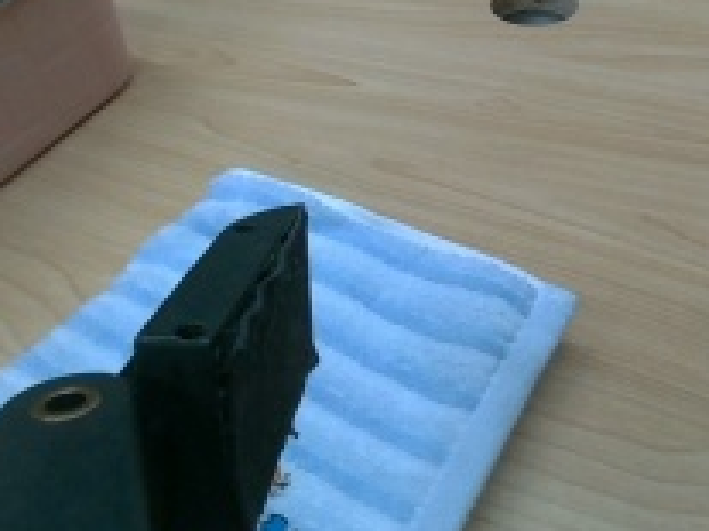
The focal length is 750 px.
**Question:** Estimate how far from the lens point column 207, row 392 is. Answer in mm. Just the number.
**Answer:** 72

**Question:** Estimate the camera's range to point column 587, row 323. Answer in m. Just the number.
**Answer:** 0.250

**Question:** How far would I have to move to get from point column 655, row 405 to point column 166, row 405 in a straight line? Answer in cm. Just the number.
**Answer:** 19.0

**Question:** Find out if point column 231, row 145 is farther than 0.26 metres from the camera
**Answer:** yes

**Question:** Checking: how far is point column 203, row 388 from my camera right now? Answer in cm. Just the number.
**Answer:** 7.2

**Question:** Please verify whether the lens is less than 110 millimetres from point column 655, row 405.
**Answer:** no

